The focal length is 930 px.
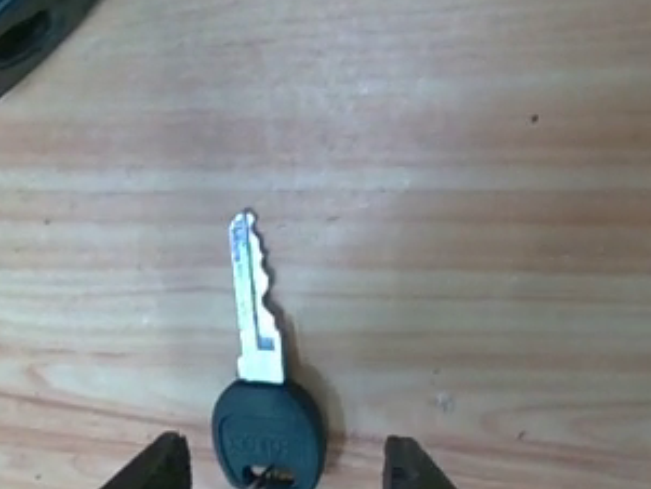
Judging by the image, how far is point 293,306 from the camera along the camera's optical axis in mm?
169

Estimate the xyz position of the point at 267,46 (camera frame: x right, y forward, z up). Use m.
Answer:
(-0.009, 0.155, 0.032)

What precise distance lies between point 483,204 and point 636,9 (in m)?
0.036

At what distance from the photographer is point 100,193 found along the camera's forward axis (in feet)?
0.575

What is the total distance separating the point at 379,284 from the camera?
16.2 centimetres

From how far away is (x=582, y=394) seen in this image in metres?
0.155

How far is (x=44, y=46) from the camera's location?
164 millimetres

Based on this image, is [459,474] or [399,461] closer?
[399,461]

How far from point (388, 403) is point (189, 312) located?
4.2 cm

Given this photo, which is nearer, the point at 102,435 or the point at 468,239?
the point at 468,239

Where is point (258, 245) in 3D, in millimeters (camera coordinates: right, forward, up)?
(-12, 166, -1)

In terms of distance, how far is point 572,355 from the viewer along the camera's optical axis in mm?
154

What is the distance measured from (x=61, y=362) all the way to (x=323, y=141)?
77 mm

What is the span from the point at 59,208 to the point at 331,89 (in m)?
0.061

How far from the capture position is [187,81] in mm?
162

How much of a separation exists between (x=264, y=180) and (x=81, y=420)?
0.072 m

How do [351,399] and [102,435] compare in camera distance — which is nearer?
[351,399]

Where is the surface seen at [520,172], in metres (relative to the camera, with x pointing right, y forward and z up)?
(0.030, 0.147, 0.011)

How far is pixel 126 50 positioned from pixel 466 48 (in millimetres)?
59

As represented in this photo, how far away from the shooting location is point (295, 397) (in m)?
0.169

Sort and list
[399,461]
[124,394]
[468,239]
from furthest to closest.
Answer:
[124,394] → [468,239] → [399,461]

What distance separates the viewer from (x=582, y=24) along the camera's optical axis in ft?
0.452

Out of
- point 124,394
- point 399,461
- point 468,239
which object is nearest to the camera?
point 399,461
